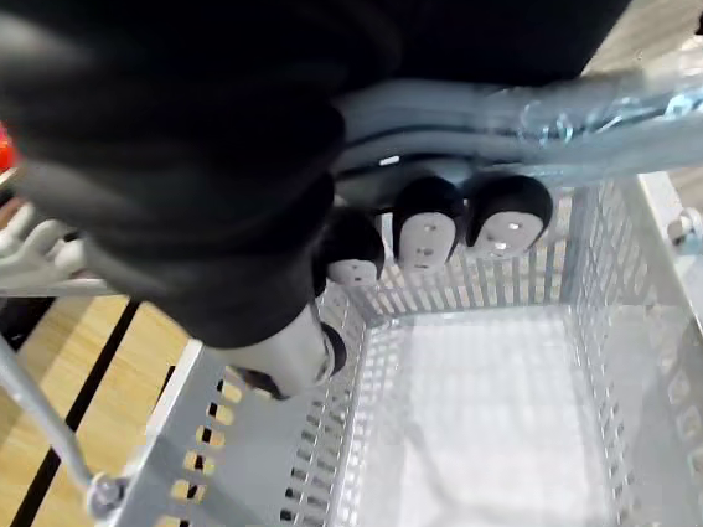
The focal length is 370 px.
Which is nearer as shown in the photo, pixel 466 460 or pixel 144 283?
pixel 144 283

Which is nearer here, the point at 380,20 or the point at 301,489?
the point at 380,20

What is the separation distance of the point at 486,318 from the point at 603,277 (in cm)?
14.2

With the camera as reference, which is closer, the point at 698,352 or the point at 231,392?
the point at 698,352

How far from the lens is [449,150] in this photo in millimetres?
83

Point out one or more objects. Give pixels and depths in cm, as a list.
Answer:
- basket handle (613, 107): 7.2 cm

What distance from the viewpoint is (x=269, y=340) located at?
8.1 centimetres

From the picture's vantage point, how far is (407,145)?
82 mm

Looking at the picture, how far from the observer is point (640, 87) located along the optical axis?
70 millimetres

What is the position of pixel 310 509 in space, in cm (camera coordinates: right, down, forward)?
(-3.2, 19.4, 28.6)

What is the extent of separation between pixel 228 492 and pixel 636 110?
0.250m

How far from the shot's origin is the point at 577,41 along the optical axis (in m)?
0.063

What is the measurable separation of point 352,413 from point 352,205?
1.029 feet

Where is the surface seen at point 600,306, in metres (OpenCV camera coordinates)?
(0.174, 0.030, 0.258)

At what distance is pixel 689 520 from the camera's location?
0.139 meters

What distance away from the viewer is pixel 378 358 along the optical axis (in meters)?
0.392

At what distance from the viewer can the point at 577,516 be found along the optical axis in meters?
0.257

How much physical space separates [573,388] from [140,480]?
316 millimetres
